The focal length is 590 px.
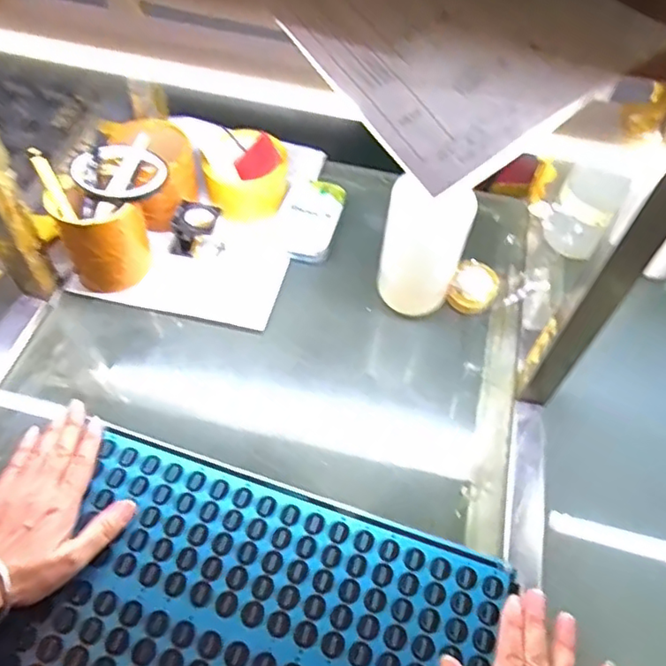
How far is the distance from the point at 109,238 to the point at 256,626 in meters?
0.369

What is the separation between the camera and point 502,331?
621 mm

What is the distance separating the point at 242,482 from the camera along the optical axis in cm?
50.8

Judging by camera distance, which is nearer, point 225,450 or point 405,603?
point 405,603

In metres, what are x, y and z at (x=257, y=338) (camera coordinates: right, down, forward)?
(-0.076, 0.006, 0.597)

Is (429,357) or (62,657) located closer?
(62,657)

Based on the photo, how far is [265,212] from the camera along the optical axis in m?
0.663

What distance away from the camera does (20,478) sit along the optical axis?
481 mm

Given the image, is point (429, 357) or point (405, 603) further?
point (429, 357)

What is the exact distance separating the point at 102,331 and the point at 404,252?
0.305 meters

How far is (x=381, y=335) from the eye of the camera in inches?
24.42

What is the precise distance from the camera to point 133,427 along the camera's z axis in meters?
0.524

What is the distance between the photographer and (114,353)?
1.893ft

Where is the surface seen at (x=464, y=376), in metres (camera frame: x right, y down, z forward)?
(0.131, 0.044, 0.590)

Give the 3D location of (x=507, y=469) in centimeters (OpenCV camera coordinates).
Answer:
(15.6, 12.2, 53.0)

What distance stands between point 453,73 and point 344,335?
0.322 meters

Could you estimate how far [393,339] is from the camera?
0.619 meters

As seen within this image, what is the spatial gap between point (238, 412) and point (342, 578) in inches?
7.42

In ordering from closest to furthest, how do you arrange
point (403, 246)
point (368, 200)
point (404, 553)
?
1. point (404, 553)
2. point (403, 246)
3. point (368, 200)

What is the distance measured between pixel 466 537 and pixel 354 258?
0.313m

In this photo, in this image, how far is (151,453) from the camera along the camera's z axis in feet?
1.707

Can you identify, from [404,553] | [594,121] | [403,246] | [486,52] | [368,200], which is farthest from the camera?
[368,200]

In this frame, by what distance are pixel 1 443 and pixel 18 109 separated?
0.476 metres
